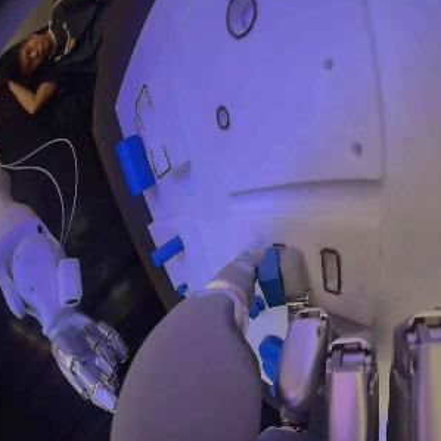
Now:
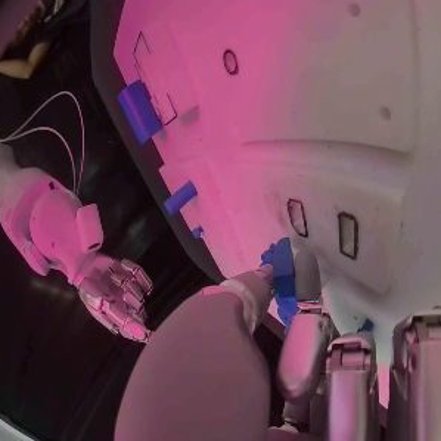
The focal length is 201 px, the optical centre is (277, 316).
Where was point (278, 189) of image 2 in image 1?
[263, 235]
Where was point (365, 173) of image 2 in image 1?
[343, 208]
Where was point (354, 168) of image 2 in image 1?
[333, 205]
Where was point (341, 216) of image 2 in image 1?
[323, 252]
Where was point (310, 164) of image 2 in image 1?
[293, 208]
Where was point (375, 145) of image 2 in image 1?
[351, 179]
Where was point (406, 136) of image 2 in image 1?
[377, 166]
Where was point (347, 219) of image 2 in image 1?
[329, 254]
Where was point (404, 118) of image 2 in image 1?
[374, 150]
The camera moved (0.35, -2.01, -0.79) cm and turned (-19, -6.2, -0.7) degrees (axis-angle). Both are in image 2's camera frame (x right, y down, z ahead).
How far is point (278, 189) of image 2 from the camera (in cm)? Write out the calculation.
Match in image 1: (263, 235)
Lens distortion: too large to triangulate
Estimated depth ≈ 12.6 cm
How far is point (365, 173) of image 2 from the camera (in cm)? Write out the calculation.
Match in image 1: (343, 208)
Lens distortion: too large to triangulate
Estimated depth ≈ 8.2 cm
